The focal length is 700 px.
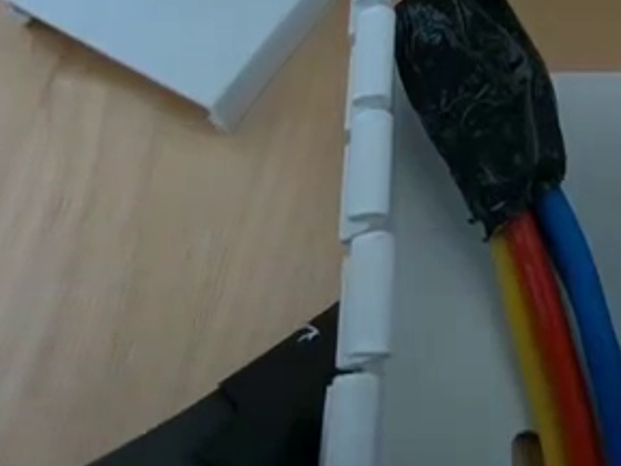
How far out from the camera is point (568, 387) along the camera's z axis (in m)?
0.089

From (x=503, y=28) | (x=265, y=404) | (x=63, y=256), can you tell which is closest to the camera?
(x=265, y=404)

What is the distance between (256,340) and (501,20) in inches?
2.54

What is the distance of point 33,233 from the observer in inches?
5.28

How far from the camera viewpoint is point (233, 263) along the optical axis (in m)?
0.126

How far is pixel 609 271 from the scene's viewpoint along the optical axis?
0.103 m

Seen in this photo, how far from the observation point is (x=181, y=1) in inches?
5.66

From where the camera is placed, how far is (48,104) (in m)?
0.145

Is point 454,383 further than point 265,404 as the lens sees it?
Yes

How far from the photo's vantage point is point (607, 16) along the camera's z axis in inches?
5.29

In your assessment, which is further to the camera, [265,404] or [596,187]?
[596,187]

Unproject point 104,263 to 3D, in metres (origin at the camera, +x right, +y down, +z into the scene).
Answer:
(-0.034, 0.005, 0.130)

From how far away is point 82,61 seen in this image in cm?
14.8

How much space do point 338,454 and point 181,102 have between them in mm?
89

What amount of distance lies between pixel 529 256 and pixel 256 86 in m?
0.068

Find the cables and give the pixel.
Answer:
(570,363)

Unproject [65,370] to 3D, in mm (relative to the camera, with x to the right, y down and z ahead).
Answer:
(-38, 22, 123)
